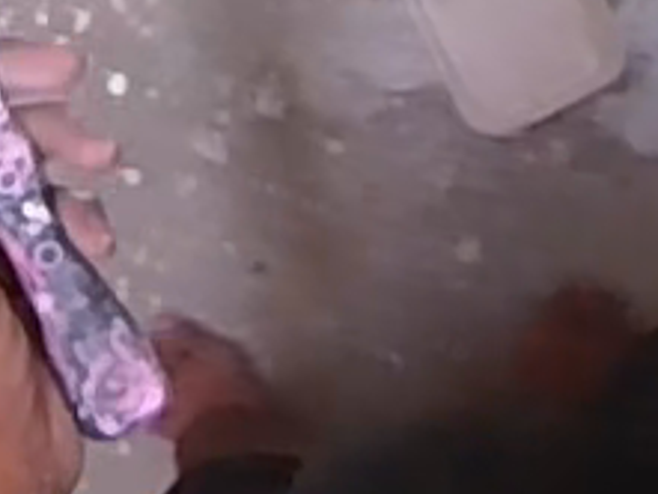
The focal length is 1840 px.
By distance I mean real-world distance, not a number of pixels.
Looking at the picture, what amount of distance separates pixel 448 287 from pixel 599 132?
0.624 ft

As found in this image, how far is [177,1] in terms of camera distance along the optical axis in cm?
156.9

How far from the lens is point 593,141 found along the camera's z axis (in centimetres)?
159.5

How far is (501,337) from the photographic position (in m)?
1.577

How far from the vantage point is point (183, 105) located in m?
1.582

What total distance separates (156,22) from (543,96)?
0.335m

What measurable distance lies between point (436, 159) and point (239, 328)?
8.79 inches

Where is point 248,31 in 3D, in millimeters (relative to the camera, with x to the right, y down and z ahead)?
(-69, -185, 1569)

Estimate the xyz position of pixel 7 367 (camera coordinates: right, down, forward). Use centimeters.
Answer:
(-8.9, 3.3, 50.7)

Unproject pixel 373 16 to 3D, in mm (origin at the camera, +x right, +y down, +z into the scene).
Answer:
(38, -195, 1553)

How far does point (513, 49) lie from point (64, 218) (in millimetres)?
1041

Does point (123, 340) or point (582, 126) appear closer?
point (123, 340)

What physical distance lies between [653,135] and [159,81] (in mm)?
423

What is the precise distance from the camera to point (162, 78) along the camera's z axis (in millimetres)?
1578

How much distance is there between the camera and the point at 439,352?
1.587 meters

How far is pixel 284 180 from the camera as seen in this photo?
1579 mm

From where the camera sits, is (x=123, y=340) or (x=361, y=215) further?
(x=361, y=215)

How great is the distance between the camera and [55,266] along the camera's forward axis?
53.7cm

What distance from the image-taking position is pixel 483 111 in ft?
4.941

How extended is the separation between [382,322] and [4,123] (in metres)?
1.058
